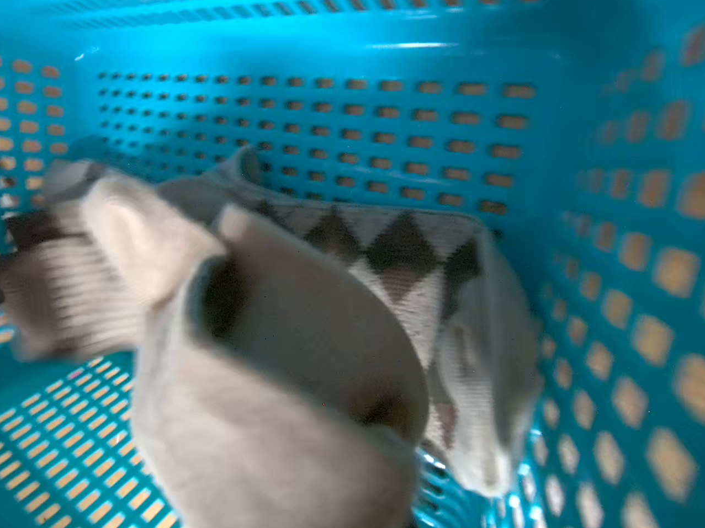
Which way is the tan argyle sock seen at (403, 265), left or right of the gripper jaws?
Right.

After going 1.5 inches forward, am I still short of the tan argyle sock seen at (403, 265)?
yes

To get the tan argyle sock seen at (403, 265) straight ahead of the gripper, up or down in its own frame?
Up.

